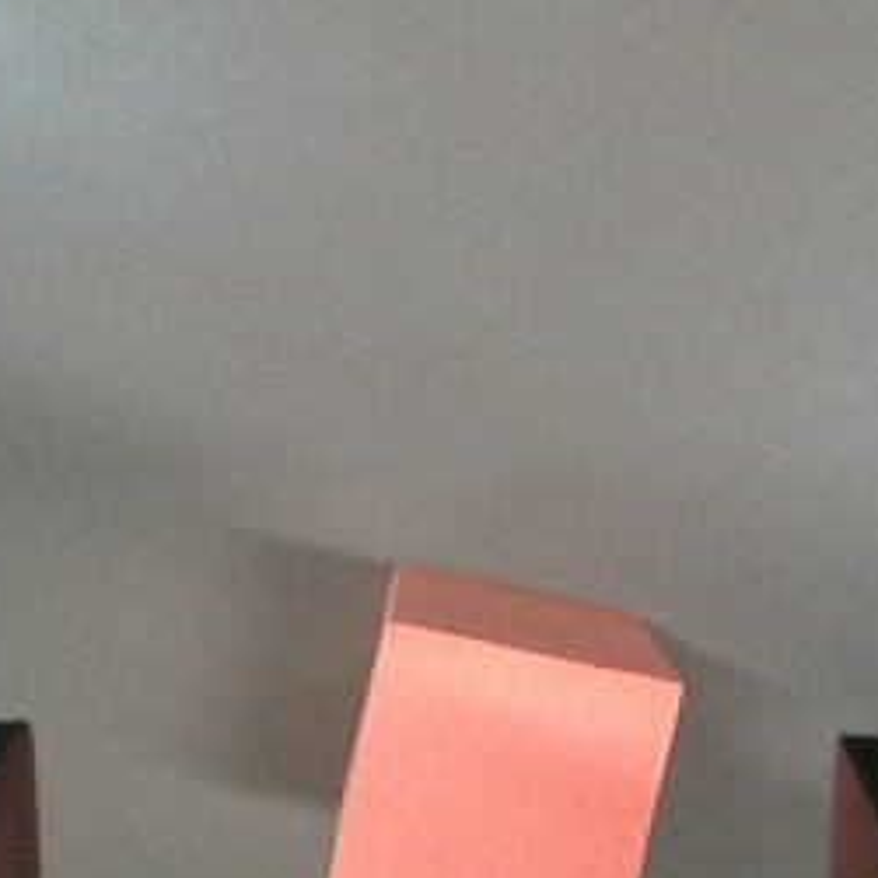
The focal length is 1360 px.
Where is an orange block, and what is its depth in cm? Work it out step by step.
Position in the image: (522, 711)
Edges: (359, 740), (657, 806)
Apparent size = √((657 - 359)² + (806 - 740)²) = 305 px
Real size ≈ 6.0 cm
Depth = focal length · real size / apparent size = 1360 · 6.0 / 305 = 26.8 cm
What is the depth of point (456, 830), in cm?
26.4
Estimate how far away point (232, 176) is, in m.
0.324
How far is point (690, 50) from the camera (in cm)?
33.0
